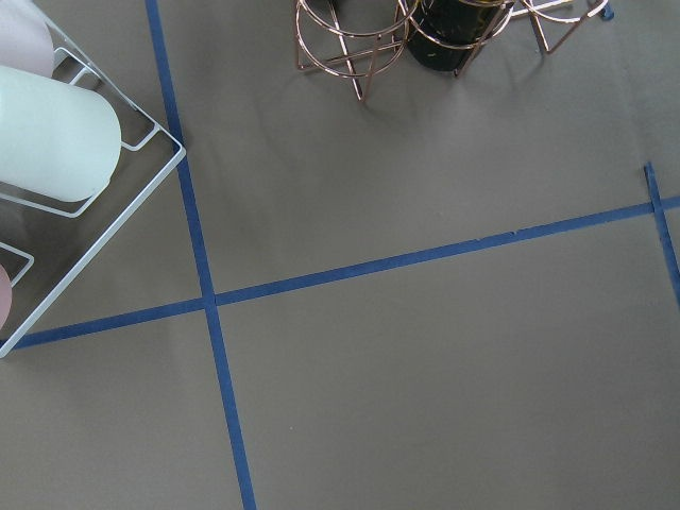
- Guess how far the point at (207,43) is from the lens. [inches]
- I'd estimate 16.6 inches.
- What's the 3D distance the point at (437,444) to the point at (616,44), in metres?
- Close to 0.388 metres.
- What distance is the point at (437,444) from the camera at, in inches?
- 16.1 inches.
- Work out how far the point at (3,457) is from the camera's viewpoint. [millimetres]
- That's 388 millimetres.
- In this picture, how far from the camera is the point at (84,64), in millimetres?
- Roughly 405 millimetres.
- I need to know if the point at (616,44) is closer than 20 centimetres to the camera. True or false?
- False.
